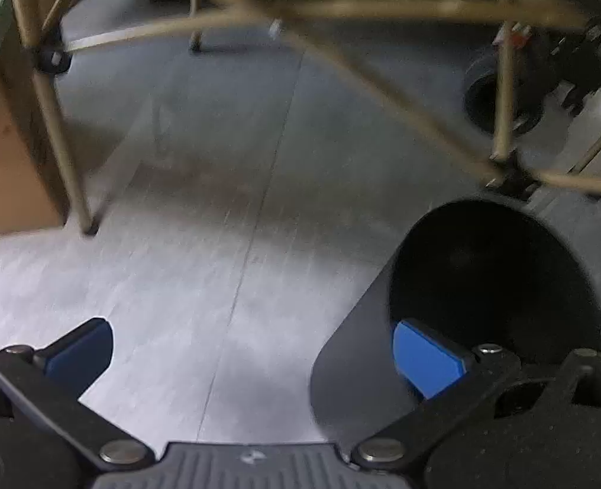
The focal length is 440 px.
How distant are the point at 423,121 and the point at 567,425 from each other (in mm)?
253

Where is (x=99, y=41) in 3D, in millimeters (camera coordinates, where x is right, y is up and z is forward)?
(-152, 155, 288)

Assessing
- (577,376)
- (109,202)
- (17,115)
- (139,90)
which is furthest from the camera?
(139,90)

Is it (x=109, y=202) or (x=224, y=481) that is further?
(x=109, y=202)

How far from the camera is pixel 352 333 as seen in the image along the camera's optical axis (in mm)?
371

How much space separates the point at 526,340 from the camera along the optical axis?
40.8cm

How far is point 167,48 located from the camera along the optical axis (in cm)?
76.7

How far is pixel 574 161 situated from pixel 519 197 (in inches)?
28.01

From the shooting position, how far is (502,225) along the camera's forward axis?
37.4 cm

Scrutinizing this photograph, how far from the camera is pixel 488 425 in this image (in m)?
0.067

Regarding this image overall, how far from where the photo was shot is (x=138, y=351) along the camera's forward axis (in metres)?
0.506

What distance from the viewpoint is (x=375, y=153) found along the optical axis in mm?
733

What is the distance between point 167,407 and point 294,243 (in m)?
0.282

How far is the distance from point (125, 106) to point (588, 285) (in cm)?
70.9

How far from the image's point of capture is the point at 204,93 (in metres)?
0.727

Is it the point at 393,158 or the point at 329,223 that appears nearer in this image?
the point at 329,223

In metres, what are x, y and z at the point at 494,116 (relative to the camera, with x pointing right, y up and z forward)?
(0.387, 0.242, 0.784)

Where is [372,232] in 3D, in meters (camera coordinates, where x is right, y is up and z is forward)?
(0.108, 0.017, 0.656)

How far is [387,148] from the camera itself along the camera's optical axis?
74.5 cm

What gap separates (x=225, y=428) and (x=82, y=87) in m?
0.615

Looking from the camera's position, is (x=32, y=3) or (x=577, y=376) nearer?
(x=577, y=376)

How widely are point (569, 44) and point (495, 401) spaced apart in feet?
2.613

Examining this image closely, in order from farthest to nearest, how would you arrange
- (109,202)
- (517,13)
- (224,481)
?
1. (109,202)
2. (517,13)
3. (224,481)
